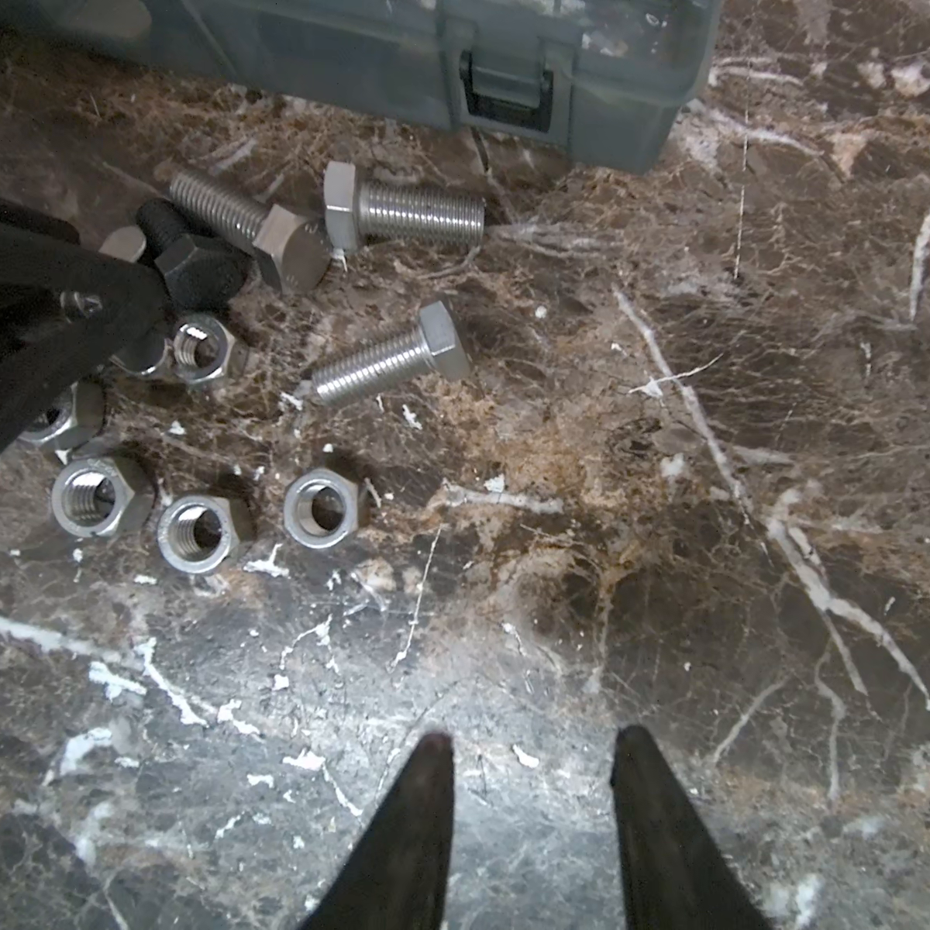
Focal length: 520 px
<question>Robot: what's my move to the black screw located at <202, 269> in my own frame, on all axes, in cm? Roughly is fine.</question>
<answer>11 to the left, then 6 up, then 11 forward</answer>
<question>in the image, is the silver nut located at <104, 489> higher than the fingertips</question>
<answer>yes</answer>
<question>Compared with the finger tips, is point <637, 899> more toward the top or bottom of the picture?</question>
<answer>bottom</answer>
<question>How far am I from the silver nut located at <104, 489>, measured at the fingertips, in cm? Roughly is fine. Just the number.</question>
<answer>17</answer>
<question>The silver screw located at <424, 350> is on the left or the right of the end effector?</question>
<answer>left</answer>
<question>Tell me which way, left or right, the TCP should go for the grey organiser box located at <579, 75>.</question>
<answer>right</answer>
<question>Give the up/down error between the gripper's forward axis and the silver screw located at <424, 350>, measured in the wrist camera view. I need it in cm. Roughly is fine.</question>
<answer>4 up</answer>
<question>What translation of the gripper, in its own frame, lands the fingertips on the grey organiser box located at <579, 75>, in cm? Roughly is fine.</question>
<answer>1 to the right, then 11 up, then 11 forward</answer>
